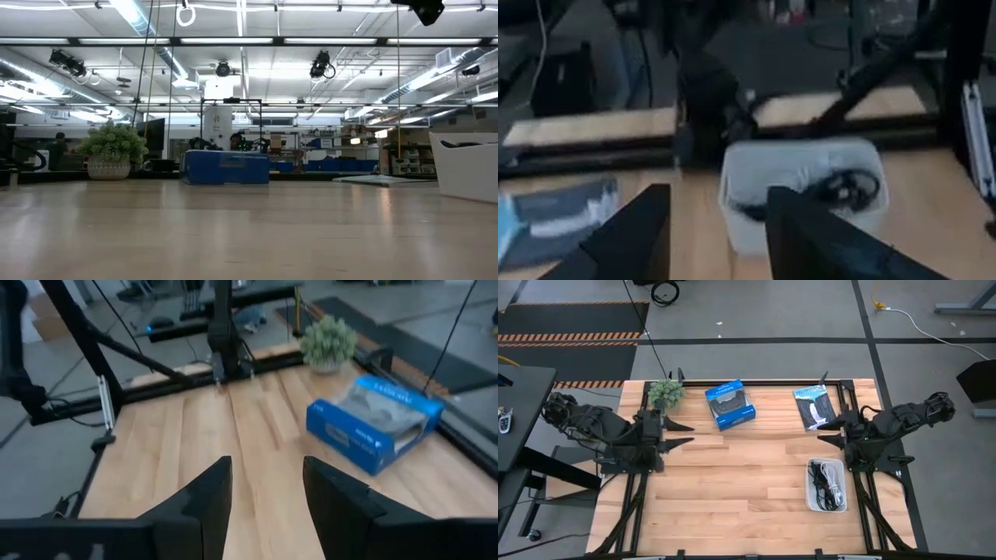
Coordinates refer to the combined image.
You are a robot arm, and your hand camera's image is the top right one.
Q: depth from camera for the bin at column 759, row 174
Use mm. Digits only.
A: 697
Q: I want the one farther from the camera, the dark coil at column 843, row 187 or pixel column 533, row 111.
A: pixel column 533, row 111
Q: camera to pixel column 610, row 61 distance pls
Use mm. Digits only.
A: 3363
Q: What's the depth of pixel column 961, row 167 in this frame? Use mm. Digits only.
A: 793
Q: How far are the bin at column 759, row 174 and pixel column 610, row 61 from each other? Use mm. Digits only.
A: 2885
Q: Depth to pixel column 886, row 143, please. Use mm. Digits only.
A: 839
Q: Could you estimate how far pixel column 583, row 44 is from the camera? Use mm. Digits only.
A: 3263
Q: Please verify whether the lens is less than 180 millimetres from pixel column 821, row 255.
A: Yes.
